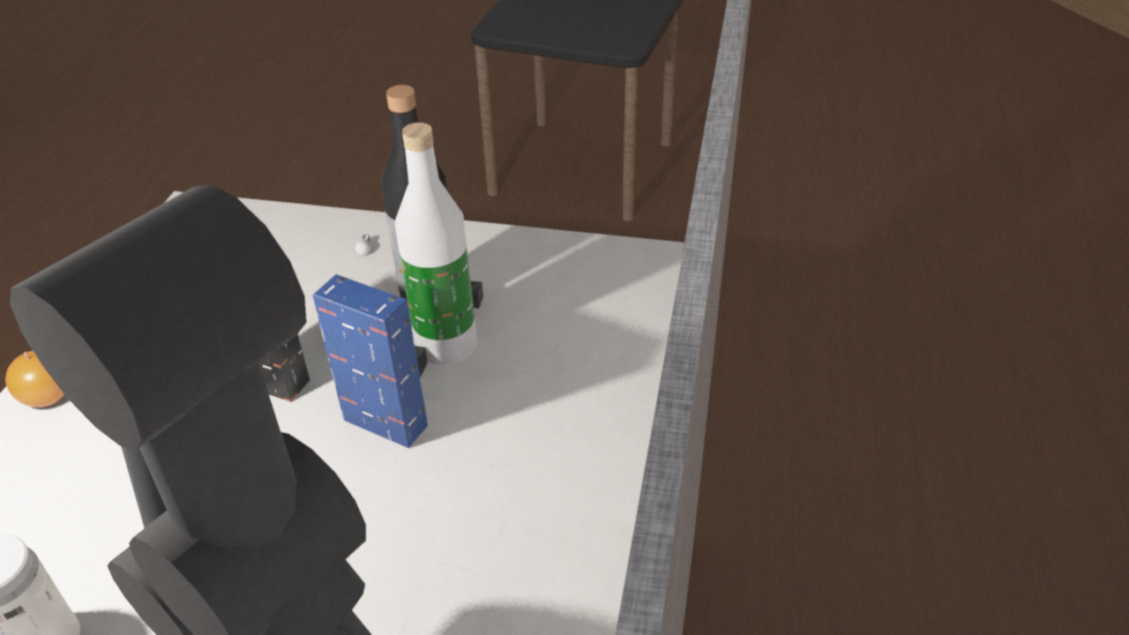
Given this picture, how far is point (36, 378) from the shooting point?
3.690ft

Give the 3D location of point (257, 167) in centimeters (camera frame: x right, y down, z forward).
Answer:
(-86.5, -42.5, 281.3)

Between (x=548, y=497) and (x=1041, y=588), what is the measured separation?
113.2 cm

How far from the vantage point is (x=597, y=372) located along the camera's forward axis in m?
1.186

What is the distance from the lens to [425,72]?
3.212m

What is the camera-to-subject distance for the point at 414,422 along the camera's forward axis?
1096 millimetres

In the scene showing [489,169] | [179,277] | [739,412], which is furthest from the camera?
[489,169]

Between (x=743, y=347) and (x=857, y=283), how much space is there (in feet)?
1.206

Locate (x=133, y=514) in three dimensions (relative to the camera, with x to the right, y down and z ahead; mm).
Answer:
(-451, 206, 1043)

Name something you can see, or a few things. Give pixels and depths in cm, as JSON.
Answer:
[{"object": "box", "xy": [372, 358], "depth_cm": 102.7}]

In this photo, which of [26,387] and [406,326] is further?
[26,387]

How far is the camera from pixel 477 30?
7.867 ft

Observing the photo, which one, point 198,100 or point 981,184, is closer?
point 981,184

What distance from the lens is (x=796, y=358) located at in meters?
2.185

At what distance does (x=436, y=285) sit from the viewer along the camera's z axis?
1119 mm

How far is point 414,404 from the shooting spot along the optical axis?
1.084 meters

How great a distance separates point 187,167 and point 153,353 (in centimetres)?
253.6

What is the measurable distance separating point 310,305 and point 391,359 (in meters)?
0.322
